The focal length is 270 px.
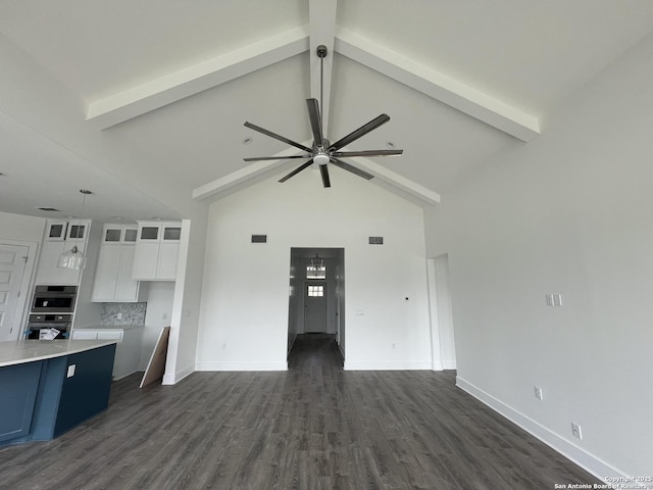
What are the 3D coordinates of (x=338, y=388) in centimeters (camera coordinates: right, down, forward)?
(19, 238, 441)

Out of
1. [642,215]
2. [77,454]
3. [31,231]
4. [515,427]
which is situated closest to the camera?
[642,215]

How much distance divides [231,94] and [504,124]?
326cm

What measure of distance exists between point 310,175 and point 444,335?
451 centimetres

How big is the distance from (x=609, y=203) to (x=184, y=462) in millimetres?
4355

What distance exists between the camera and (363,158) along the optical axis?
5.25 metres

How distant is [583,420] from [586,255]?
4.90ft

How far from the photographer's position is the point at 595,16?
1991 millimetres

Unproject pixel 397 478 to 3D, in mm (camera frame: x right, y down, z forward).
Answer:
(603, 1982, 2258)

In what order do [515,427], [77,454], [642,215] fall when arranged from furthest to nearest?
[515,427], [77,454], [642,215]

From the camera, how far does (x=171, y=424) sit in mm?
3146

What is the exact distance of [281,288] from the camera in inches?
220

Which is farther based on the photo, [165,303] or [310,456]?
[165,303]

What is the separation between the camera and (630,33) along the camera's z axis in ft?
6.56

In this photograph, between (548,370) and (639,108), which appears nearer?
(639,108)

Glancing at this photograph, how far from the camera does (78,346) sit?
312cm

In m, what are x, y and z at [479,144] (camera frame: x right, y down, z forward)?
(2.08, -1.37, 3.63)

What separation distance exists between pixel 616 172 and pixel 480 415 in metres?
3.11

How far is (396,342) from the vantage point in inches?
218

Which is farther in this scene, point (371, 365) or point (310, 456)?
point (371, 365)

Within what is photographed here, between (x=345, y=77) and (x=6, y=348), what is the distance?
194 inches

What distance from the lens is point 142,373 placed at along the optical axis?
5152mm

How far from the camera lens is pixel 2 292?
14.4 feet
